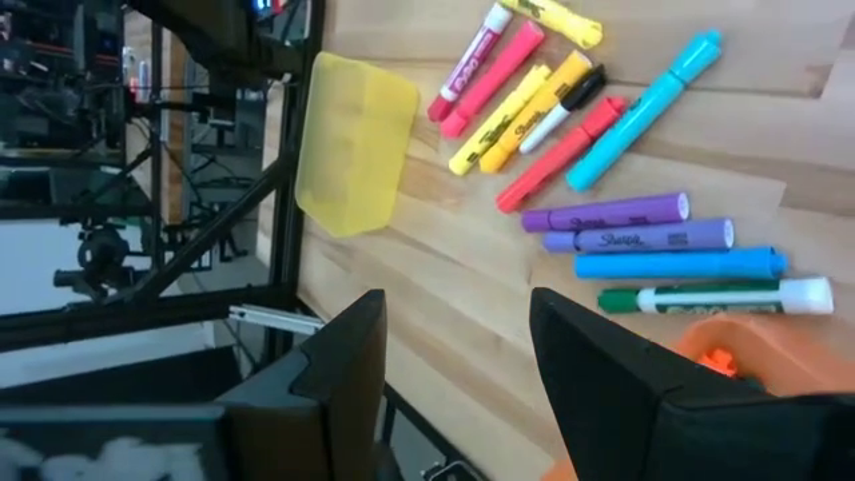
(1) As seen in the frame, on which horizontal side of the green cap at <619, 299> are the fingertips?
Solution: Left.
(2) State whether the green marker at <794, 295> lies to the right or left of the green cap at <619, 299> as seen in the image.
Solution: Right.
